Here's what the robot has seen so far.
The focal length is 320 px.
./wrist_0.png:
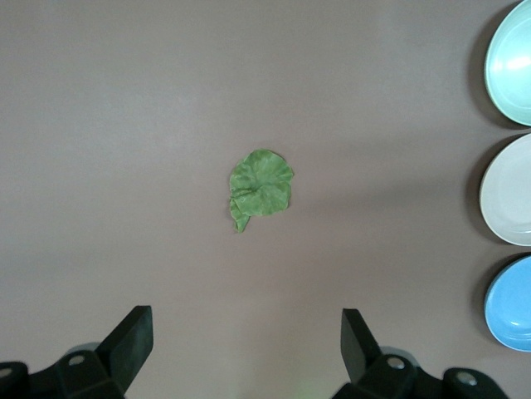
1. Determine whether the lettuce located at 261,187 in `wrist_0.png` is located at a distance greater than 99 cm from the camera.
No
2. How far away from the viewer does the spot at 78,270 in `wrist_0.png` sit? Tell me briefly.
57.8 cm from the camera.
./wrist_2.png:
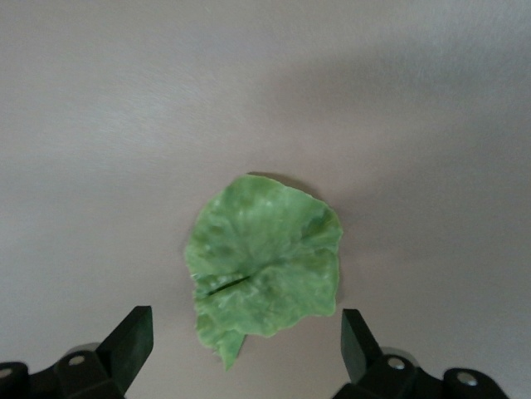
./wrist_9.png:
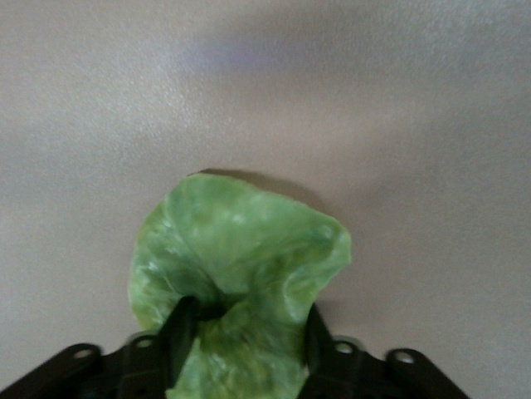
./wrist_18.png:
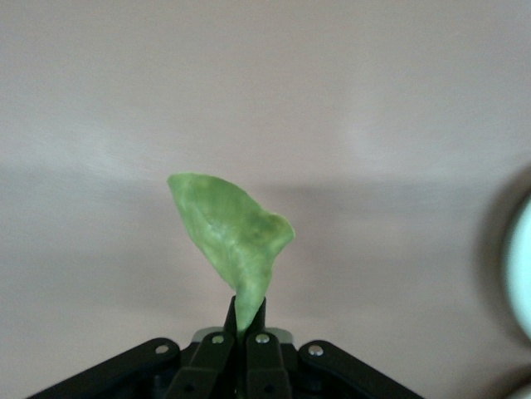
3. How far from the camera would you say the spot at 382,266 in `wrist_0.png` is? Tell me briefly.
58.5 cm.
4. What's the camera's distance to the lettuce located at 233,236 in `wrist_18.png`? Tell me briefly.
Close to 13.2 cm.
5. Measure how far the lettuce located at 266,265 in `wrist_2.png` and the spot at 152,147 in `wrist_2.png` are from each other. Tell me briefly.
About 10.5 cm.
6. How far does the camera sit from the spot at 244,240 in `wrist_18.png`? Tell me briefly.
I'd say 13.2 cm.
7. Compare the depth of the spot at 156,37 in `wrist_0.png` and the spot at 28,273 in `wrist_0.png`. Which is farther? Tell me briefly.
The more distant is the spot at 28,273 in `wrist_0.png`.
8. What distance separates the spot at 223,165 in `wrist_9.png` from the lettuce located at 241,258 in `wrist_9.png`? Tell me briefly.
My estimate is 3.6 cm.
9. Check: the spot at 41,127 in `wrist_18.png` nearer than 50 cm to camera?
Yes
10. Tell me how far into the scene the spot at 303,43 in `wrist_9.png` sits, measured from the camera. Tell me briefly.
Around 10.7 cm.
